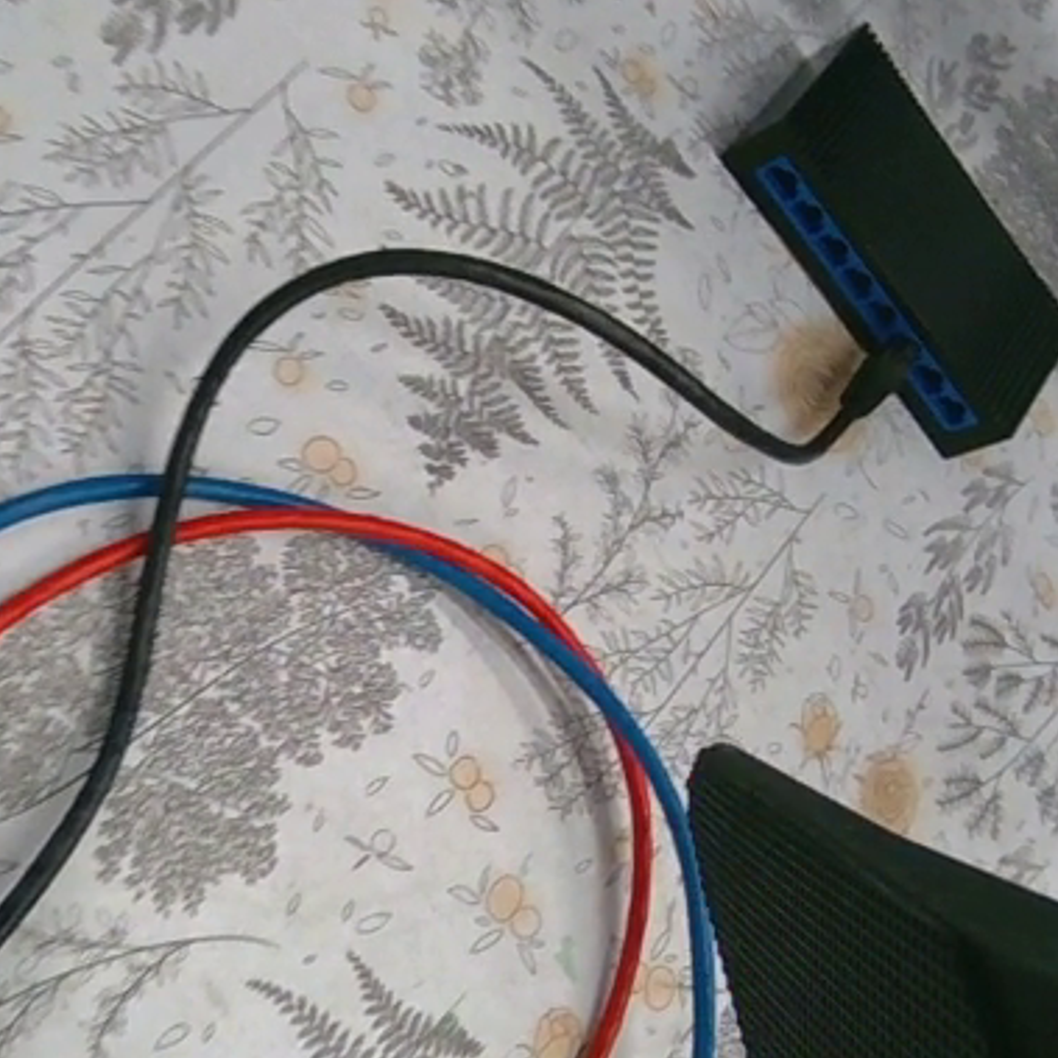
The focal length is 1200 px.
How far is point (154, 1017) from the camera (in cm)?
28.9
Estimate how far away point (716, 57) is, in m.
0.413
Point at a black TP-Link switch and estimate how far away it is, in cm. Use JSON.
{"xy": [847, 168], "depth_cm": 39.7}
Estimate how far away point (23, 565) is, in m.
0.288
